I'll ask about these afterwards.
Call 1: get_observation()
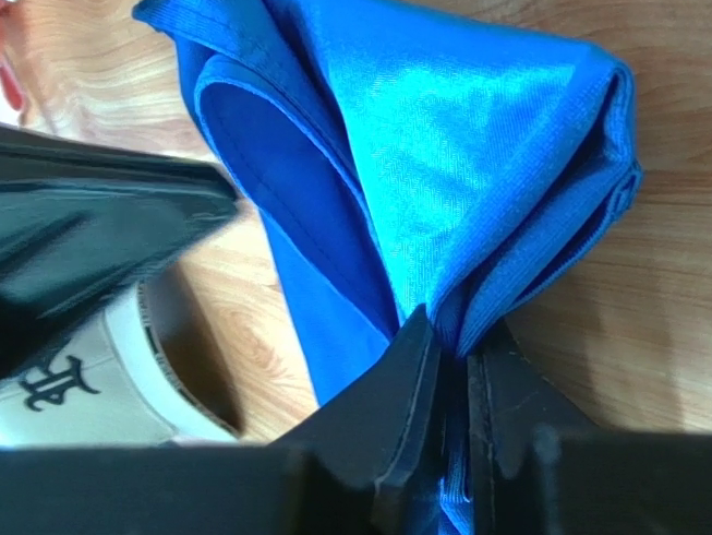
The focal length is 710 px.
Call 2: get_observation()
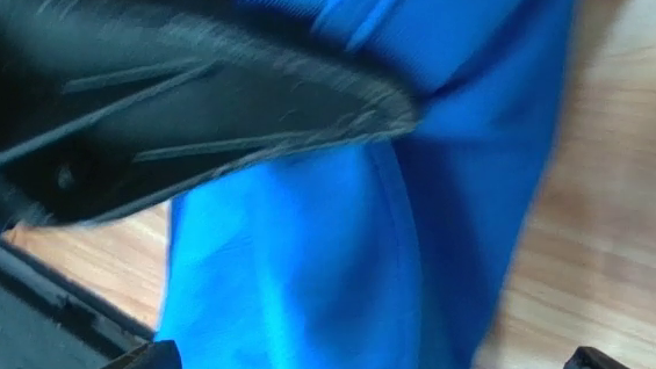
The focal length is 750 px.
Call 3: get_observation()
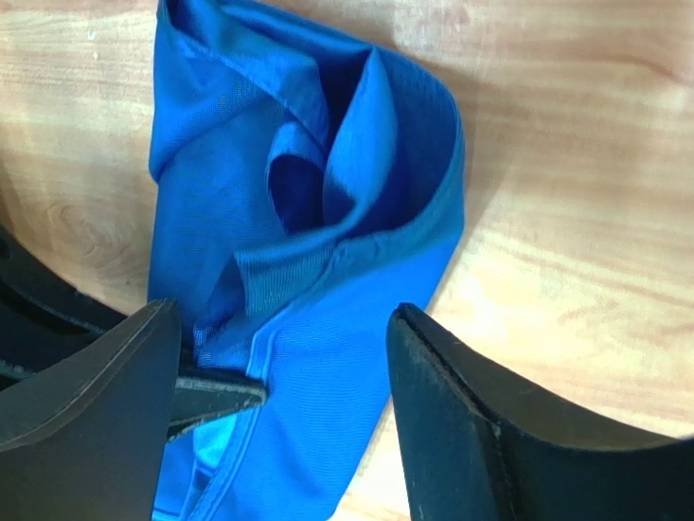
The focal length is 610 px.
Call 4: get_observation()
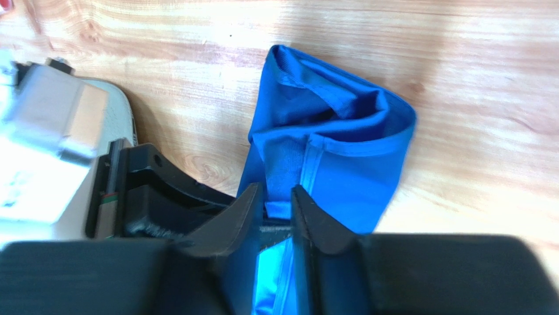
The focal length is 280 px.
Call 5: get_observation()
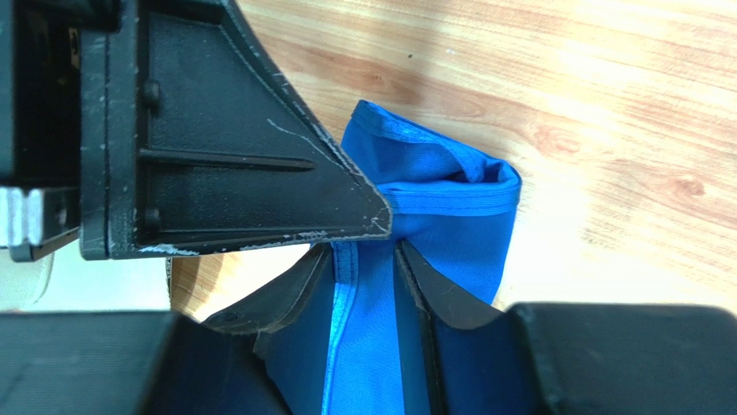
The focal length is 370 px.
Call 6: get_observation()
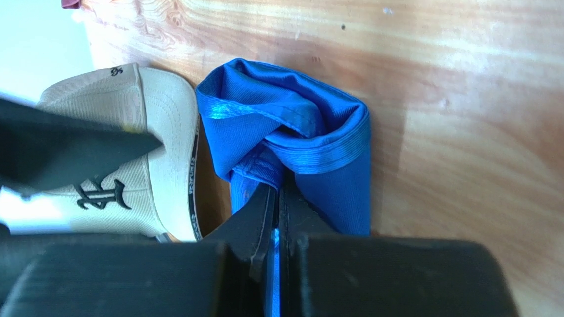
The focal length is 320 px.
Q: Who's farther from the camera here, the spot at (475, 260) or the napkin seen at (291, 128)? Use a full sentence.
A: Of the spot at (475, 260) and the napkin seen at (291, 128), the more distant from the viewpoint is the napkin seen at (291, 128).
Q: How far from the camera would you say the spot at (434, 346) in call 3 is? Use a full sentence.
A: The estimated depth of the spot at (434, 346) in call 3 from the camera is 11.4 cm.
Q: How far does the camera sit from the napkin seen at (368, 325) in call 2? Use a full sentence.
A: Looking through the camera, the napkin seen at (368, 325) in call 2 is about 16.4 cm away.
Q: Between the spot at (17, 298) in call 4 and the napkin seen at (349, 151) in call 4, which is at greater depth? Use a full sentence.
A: Of the spot at (17, 298) in call 4 and the napkin seen at (349, 151) in call 4, the one with the larger depth is the napkin seen at (349, 151) in call 4.
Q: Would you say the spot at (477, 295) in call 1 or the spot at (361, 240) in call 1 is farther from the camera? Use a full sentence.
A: Checking the spot at (477, 295) in call 1 against the spot at (361, 240) in call 1, the farther from the camera turns out to be the spot at (361, 240) in call 1.
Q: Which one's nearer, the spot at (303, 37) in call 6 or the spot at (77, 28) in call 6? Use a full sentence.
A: Of the spot at (303, 37) in call 6 and the spot at (77, 28) in call 6, the shallower in depth is the spot at (303, 37) in call 6.
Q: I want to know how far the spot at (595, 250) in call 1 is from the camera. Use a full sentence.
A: Seen from the camera, the spot at (595, 250) in call 1 lies at a depth of 14.4 cm.
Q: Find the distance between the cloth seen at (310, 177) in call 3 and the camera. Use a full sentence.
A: From the look of it, the cloth seen at (310, 177) in call 3 is 18.6 cm from the camera.
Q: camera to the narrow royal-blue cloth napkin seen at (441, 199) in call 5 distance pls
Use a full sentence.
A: The depth at the narrow royal-blue cloth napkin seen at (441, 199) in call 5 is 13.8 cm.
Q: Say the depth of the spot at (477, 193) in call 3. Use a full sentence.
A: The spot at (477, 193) in call 3 appears at a camera distance of 18.5 cm.
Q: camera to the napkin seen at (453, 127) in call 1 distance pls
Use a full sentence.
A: The depth at the napkin seen at (453, 127) in call 1 is 12.7 cm.
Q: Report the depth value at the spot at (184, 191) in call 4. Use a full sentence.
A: The range from the camera to the spot at (184, 191) in call 4 is 16.0 cm.
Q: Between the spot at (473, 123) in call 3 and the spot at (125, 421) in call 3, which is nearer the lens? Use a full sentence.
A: Between the spot at (125, 421) in call 3 and the spot at (473, 123) in call 3, the lens is nearest to the spot at (125, 421) in call 3.
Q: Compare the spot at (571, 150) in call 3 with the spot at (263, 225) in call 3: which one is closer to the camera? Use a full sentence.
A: Looking at the spot at (571, 150) in call 3 and the spot at (263, 225) in call 3, what sits nearer the lens is the spot at (571, 150) in call 3.
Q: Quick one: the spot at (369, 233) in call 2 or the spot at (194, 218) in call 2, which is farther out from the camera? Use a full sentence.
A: Of the two, the spot at (194, 218) in call 2 and the spot at (369, 233) in call 2, the farther is the spot at (194, 218) in call 2.
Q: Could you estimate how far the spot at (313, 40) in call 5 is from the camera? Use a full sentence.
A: Along the camera's viewing axis, the spot at (313, 40) in call 5 is 18.5 cm out.
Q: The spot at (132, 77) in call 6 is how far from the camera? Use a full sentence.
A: From where the picture was taken, the spot at (132, 77) in call 6 is about 27.9 cm away.
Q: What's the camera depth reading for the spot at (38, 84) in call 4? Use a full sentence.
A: The spot at (38, 84) in call 4 sits 9.0 cm from the camera.
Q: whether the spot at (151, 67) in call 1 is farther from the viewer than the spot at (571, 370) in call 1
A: yes
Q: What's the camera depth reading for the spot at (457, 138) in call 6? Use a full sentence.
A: Measured from the camera, the spot at (457, 138) in call 6 is 9.1 cm away.
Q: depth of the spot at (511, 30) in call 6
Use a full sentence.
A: The spot at (511, 30) in call 6 is at a depth of 7.4 cm.
